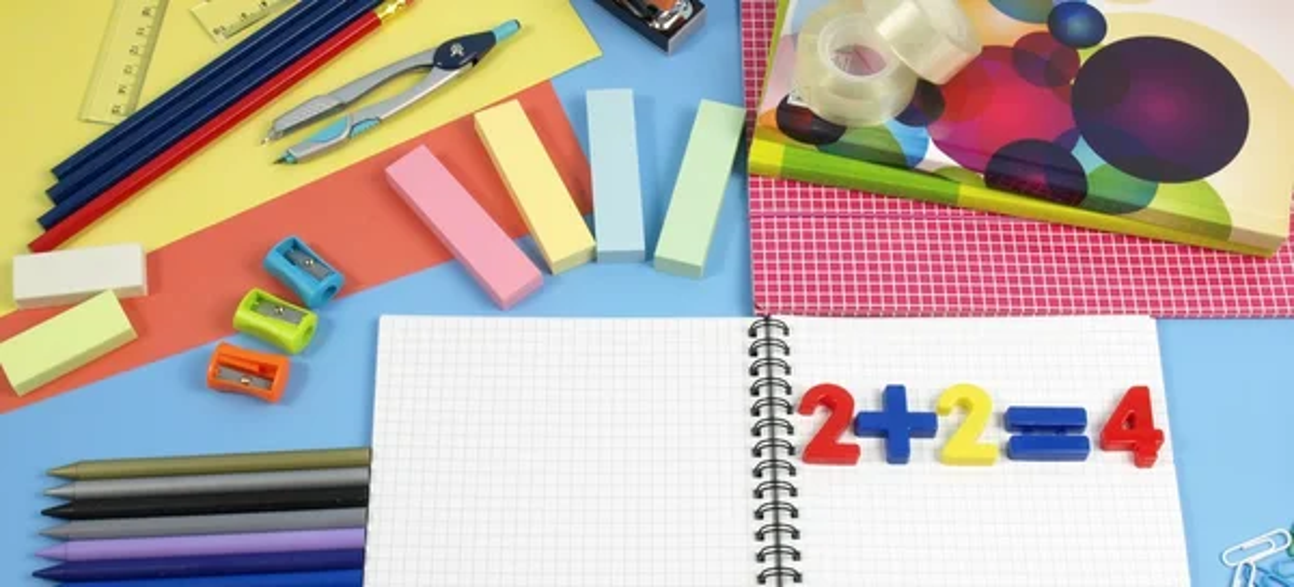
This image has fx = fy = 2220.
- Length of the sticky note at column 699, row 190? Give it in millimetres. Roughly is fine. Don't use digits.
- Fifty millimetres.
- Length of the yellow sticky note at column 535, row 186? Give it in millimetres. Roughly is fine. Don't use digits.
- Fifty-two millimetres.
- Length of the blue sticky note at column 615, row 178? Give it in millimetres. Roughly is fine. Don't use digits.
- Forty-nine millimetres.
- What does the yellow sticky note at column 535, row 186 measure across? Give it in millimetres. Roughly is fine. Don't use digits.
- Fourteen millimetres.
- Tell me if the blue sticky note at column 615, row 178 would slide into a 30 millimetres opening without touching the sides. (Y/N)
- Y.
- Tell me the width of the sticky note at column 699, row 190 in the real world. Give it in millimetres. Roughly is fine. Don't use digits.
- Fourteen millimetres.
- Please report the distance between the lens and the sticky note at column 699, row 190. Give it in millimetres. Roughly is fine. Don't use digits.
- Six hundred thirty-nine millimetres.
